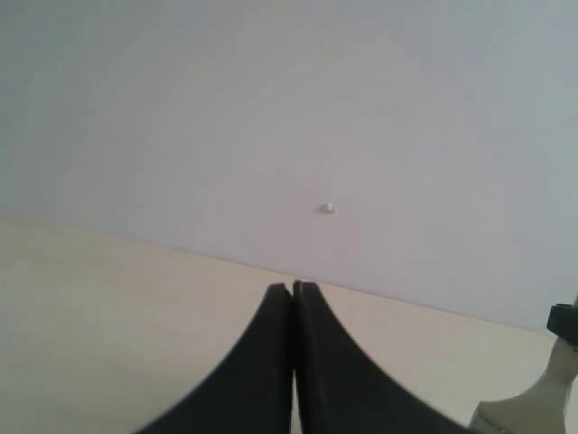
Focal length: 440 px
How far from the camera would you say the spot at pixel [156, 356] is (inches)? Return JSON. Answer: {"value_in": 17.6}
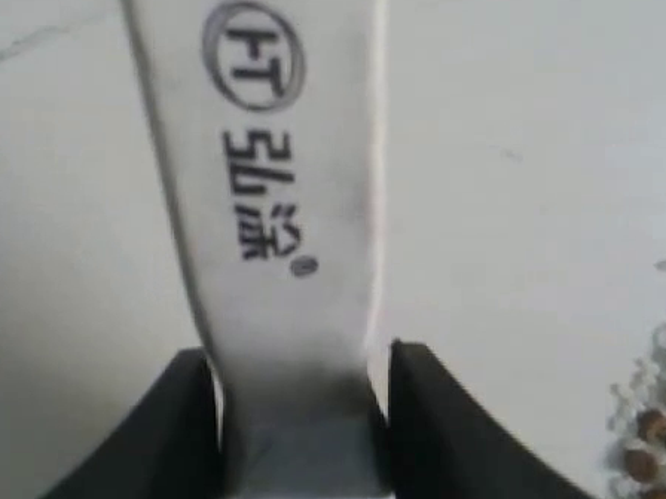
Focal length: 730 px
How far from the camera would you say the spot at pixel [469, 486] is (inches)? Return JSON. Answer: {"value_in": 3.0}
